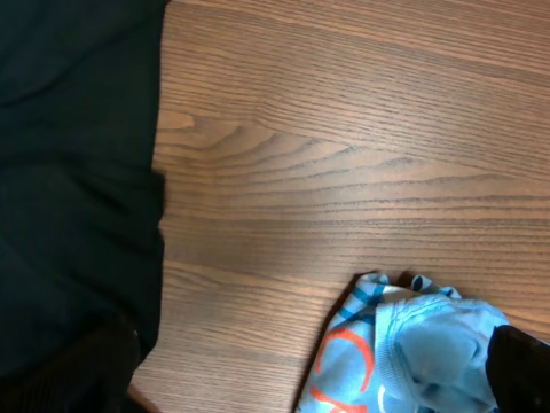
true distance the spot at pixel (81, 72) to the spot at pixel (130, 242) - 136 mm
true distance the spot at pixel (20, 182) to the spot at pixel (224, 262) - 165 mm
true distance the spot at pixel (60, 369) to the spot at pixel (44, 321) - 285 mm
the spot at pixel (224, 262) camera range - 325 mm
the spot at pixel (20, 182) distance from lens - 301 mm
